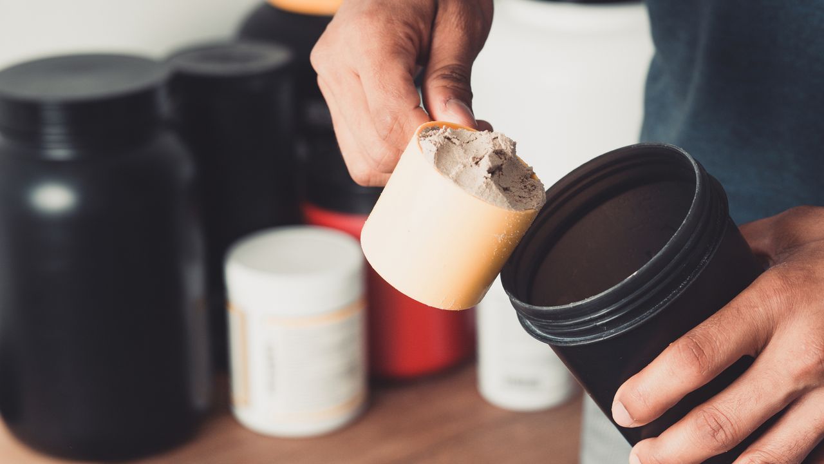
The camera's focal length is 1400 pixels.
Tell me the actual length of the jar lid at [295, 270].
[A] 15 mm
[B] 47 mm
[C] 27 mm
[D] 83 mm
-> D
which is larger the white container at [297, 330] or the dark jar in background at [237, 149]
[A] the dark jar in background
[B] the white container
-> A
How much jaw opening does the white container at [297, 330] require?
[A] 179 mm
[B] 82 mm
[C] 387 mm
-> B
Edge to edge, how wide is the black shaker cup at [629, 270]?
[A] 63 mm
[B] 165 mm
[C] 102 mm
[D] 267 mm
-> C
Jaw opening for the scoop at [452, 216]?
[A] 61 mm
[B] 87 mm
-> A
